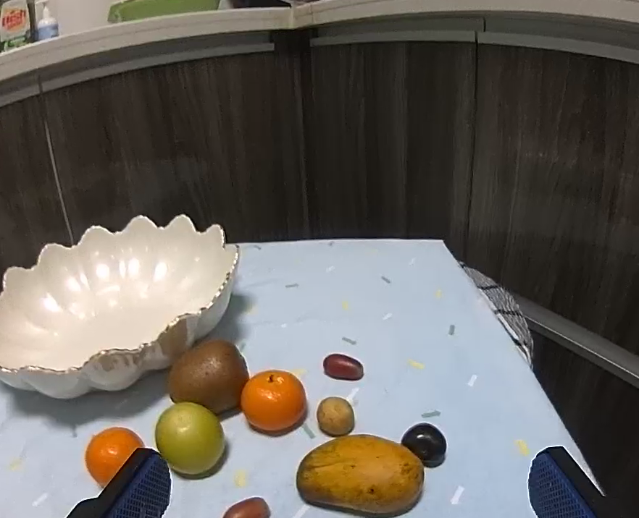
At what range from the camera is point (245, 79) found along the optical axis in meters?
0.73

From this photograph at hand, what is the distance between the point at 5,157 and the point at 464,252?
679 mm

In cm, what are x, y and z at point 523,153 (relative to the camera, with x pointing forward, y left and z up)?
(46.8, -23.0, 12.9)

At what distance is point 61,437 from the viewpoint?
0.986 ft

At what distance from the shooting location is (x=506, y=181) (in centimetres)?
50.1

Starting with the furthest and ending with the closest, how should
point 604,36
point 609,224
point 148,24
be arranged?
point 148,24 > point 609,224 > point 604,36

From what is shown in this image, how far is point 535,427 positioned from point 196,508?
0.24 m

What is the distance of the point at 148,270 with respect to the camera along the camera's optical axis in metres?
0.51

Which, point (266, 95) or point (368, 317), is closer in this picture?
point (368, 317)

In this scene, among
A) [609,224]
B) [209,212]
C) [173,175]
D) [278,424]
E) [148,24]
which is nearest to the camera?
[278,424]

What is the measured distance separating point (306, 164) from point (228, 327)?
0.49 m

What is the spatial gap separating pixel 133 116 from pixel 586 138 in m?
0.62

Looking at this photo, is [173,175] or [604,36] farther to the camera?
[173,175]

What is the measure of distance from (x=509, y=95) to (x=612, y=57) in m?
0.14

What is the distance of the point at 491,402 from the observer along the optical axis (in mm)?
307

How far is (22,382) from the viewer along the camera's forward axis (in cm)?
30.0

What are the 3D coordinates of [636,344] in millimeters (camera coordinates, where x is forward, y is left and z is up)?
(399, -351, -84)

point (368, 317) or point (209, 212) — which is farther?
point (209, 212)

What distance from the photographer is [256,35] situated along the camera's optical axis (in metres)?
0.71

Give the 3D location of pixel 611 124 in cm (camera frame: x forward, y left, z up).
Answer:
(36.7, -28.6, 14.7)

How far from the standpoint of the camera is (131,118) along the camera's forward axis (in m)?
0.64

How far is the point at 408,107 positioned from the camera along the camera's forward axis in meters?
0.59

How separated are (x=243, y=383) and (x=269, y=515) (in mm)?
106
